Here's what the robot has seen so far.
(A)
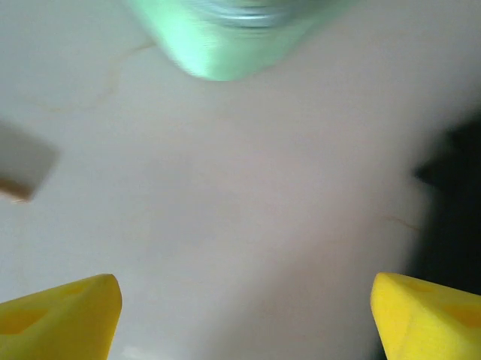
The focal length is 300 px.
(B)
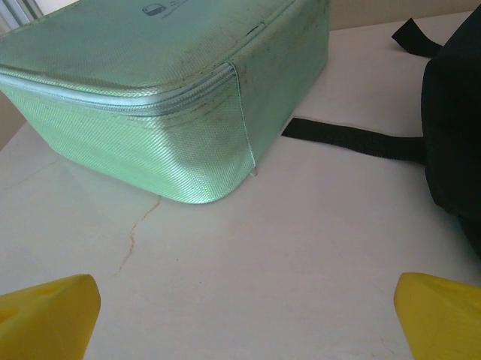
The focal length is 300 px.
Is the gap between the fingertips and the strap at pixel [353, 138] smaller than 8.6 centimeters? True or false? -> False
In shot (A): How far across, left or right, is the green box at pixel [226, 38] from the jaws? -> Left 0.9 centimeters
